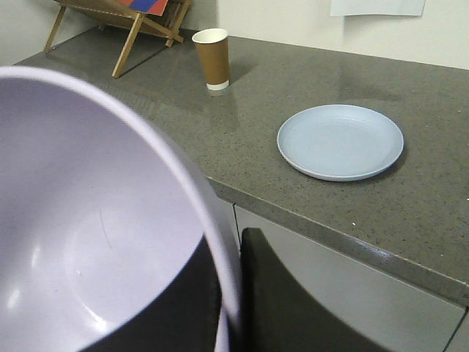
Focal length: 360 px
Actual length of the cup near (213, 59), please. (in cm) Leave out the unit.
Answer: 15.2
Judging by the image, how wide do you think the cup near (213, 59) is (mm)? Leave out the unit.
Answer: 73
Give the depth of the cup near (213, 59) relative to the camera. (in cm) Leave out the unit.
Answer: 87.9
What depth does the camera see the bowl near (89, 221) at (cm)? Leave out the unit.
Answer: 15.8
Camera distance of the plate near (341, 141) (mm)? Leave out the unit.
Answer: 699
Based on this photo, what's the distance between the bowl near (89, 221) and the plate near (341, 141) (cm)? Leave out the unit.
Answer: 60.8
